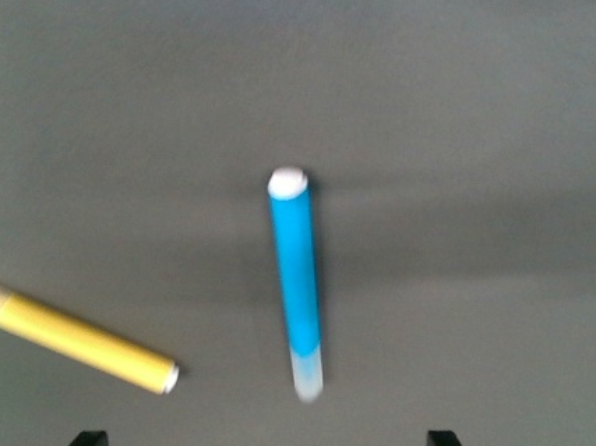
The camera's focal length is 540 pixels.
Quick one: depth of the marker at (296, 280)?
It's about 24.0 cm away.
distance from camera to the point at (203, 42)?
About 19.4 cm.
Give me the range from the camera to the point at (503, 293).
That's 24.6 cm.
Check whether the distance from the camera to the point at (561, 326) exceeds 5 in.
Yes
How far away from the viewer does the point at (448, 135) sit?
Estimated at 20.5 cm.
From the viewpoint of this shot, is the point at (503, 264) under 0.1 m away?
No
